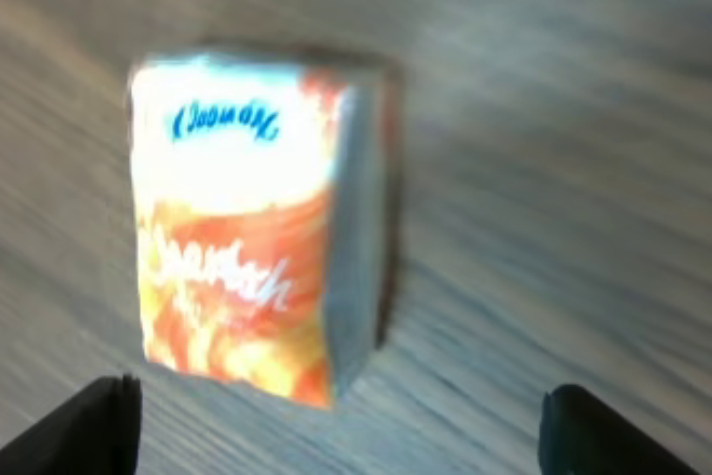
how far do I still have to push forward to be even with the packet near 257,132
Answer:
5cm
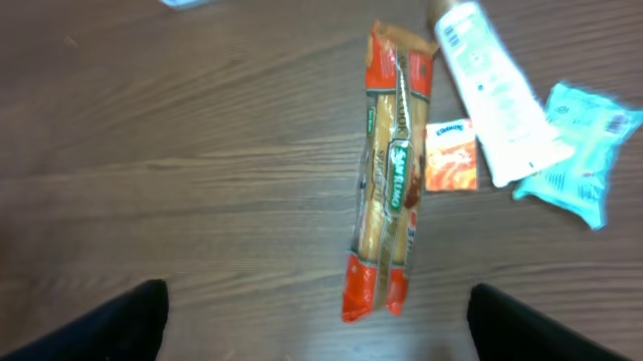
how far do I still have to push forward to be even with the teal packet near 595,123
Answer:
25cm
